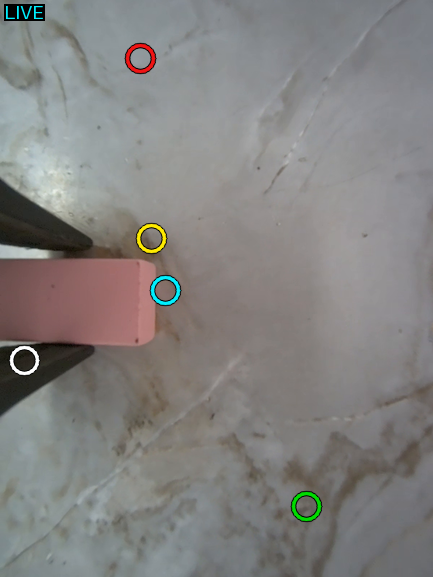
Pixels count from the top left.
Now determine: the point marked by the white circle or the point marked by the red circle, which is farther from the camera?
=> point marked by the red circle
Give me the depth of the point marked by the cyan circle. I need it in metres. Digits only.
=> 0.10
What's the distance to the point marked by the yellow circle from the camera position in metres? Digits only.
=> 0.10
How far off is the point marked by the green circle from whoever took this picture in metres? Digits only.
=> 0.09
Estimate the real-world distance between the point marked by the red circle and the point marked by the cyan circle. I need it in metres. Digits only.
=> 0.09
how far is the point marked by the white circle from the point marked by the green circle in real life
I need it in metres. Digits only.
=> 0.11
